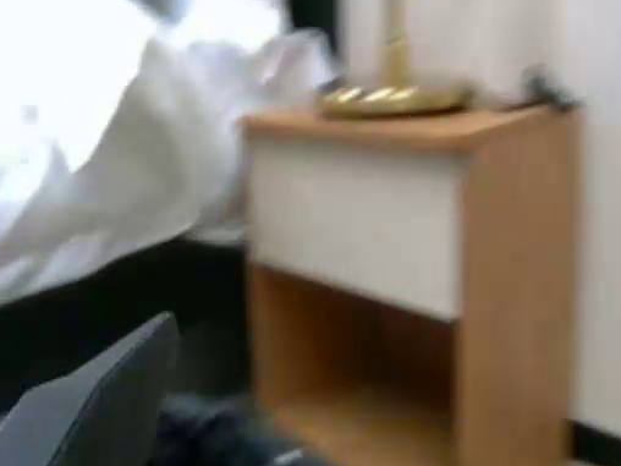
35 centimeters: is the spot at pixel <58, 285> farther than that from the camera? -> Yes.
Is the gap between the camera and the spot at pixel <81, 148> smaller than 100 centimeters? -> Yes.
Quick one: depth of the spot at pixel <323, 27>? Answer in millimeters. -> 1157
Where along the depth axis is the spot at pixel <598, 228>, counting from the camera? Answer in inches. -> 34.3
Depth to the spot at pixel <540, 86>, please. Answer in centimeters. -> 85.6
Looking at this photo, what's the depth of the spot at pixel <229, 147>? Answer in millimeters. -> 909
